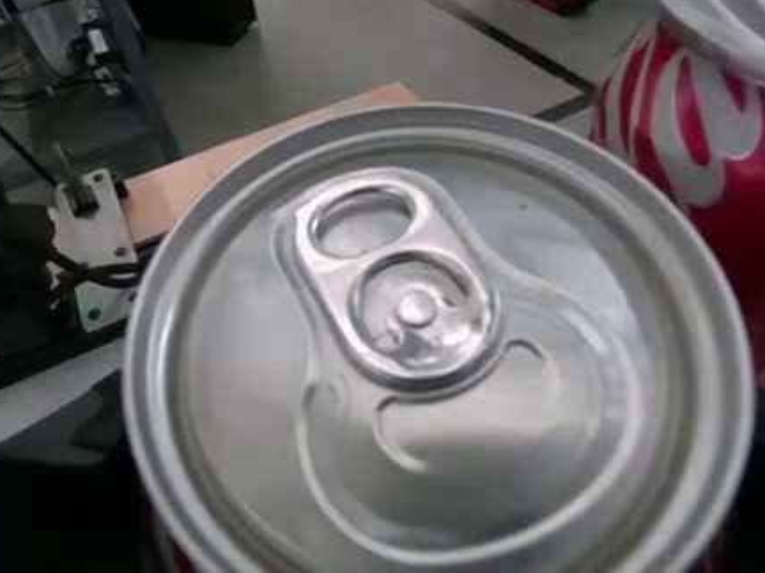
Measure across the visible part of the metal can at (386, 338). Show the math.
True size: about 7.2 cm
Edges: (128, 338), (744, 338)
Apparent size = 744 - 128 = 616 px
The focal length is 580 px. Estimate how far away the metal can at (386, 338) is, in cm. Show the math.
Depth = focal length * true size / apparent size = 580 * 7.2 / 616 = 6.8 cm
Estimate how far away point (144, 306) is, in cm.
7.3
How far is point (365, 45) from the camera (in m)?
2.407
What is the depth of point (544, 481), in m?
0.060
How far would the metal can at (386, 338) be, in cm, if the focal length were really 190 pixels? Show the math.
Depth = focal length * true size / apparent size = 190 * 7.2 / 616 = 2.2 cm
